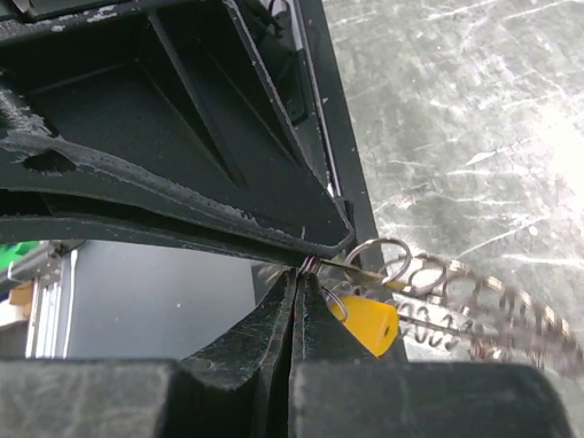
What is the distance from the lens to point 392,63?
516mm

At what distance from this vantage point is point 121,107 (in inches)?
4.44

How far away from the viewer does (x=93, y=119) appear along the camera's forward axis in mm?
107

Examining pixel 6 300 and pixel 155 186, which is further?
pixel 6 300

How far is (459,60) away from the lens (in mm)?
466

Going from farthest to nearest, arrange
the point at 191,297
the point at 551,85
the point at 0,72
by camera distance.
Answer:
the point at 191,297
the point at 551,85
the point at 0,72

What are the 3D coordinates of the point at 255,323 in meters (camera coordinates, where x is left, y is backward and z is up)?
(0.008, -0.099, -0.023)

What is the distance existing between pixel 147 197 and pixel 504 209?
35.6 cm

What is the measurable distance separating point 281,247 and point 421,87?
408mm

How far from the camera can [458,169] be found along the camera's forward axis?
0.424 meters

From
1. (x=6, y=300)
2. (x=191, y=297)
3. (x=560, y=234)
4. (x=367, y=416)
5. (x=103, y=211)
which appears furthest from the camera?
(x=6, y=300)

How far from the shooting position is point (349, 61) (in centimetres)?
55.6

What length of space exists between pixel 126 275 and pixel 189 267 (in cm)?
12.7

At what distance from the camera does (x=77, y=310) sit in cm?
69.1

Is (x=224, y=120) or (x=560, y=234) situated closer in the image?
(x=224, y=120)

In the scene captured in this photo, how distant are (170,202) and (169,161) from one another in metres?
0.011

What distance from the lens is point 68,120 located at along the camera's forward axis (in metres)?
0.104

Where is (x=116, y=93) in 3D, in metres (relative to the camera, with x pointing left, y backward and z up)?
(0.043, -0.113, 0.031)

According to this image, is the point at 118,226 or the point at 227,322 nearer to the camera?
the point at 118,226

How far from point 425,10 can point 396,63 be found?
0.072 m

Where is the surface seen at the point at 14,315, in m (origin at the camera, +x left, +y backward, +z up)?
(0.529, -0.874, -0.185)

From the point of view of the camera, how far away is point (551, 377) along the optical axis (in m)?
0.323

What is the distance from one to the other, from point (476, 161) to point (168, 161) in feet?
1.207
